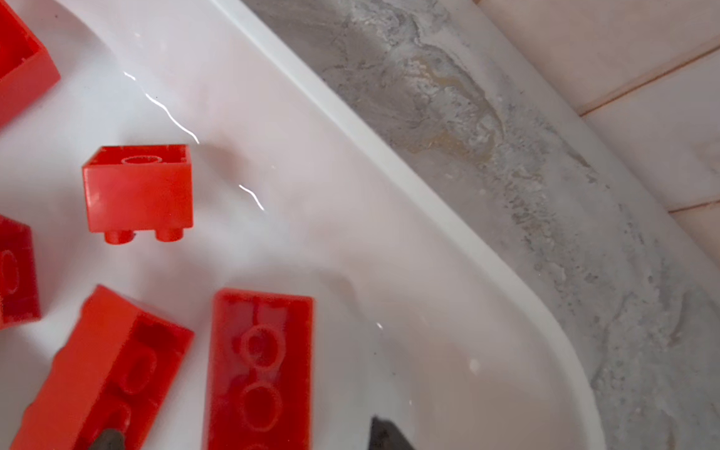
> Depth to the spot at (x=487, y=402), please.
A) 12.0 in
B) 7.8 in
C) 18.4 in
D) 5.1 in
D
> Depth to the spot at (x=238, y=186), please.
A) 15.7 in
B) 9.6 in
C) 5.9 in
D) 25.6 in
C
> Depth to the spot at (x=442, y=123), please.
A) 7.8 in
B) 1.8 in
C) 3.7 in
A
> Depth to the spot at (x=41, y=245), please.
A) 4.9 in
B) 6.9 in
A
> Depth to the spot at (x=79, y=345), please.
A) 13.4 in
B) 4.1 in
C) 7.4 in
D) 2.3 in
B
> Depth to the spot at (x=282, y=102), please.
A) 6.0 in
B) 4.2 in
B
